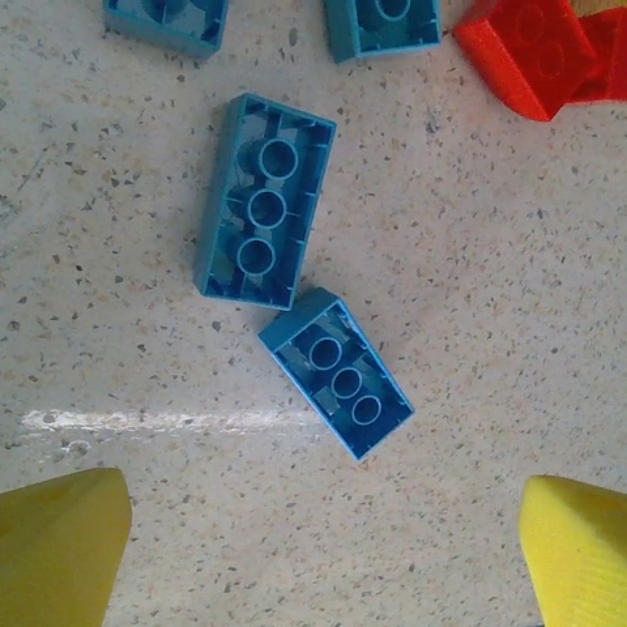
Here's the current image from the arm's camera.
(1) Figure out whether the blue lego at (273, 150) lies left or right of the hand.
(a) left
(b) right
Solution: a
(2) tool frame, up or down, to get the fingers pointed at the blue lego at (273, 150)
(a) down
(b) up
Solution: b
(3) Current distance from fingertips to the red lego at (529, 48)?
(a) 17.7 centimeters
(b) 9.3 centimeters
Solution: a
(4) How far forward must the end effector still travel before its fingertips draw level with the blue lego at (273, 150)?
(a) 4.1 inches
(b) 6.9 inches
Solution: a
